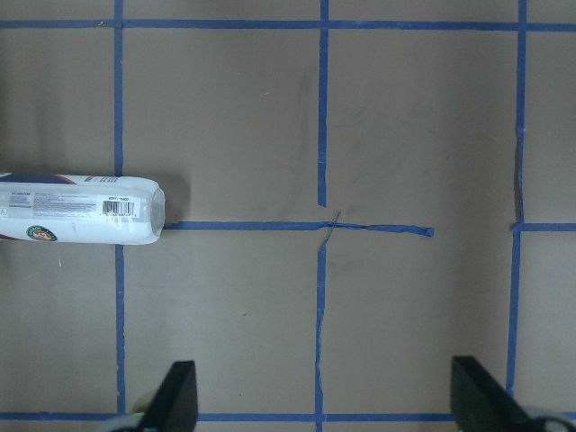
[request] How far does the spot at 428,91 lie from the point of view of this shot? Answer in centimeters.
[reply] 50.9 cm.
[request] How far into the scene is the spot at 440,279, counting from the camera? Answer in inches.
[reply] 20.6 in.
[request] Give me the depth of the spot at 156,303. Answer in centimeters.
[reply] 52.5 cm.
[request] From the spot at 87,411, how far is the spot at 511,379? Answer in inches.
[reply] 21.4 in.
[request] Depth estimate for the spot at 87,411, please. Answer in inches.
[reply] 21.0 in.
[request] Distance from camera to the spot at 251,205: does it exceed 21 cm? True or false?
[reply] True.
